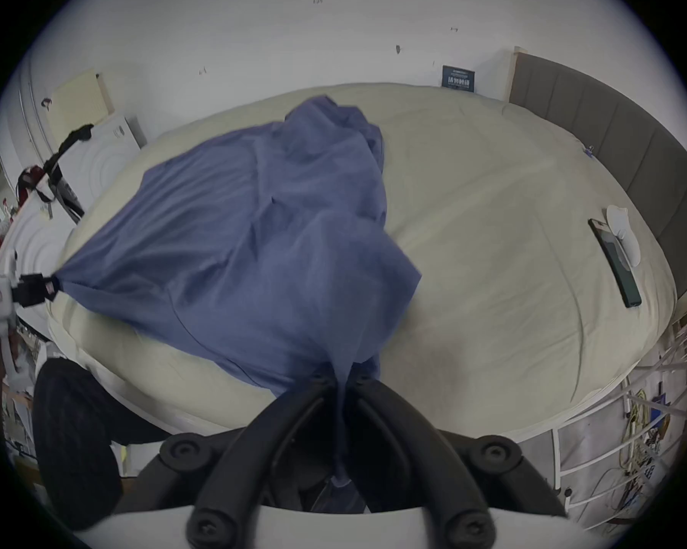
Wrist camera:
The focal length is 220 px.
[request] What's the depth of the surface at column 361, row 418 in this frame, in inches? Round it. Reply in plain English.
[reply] The camera is separated from the surface at column 361, row 418 by 3 in.
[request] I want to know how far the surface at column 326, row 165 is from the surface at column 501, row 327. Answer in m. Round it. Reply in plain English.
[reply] The 3D distance between the surface at column 326, row 165 and the surface at column 501, row 327 comes to 0.26 m.
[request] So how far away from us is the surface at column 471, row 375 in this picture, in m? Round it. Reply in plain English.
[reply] From where the picture was taken, the surface at column 471, row 375 is about 0.13 m away.
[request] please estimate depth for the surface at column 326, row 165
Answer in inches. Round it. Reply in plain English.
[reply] The z-distance from the camera to the surface at column 326, row 165 is 10 in.
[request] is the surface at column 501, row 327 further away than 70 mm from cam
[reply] Yes
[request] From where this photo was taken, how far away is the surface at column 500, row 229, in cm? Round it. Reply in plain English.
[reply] The range from the camera to the surface at column 500, row 229 is 20 cm.
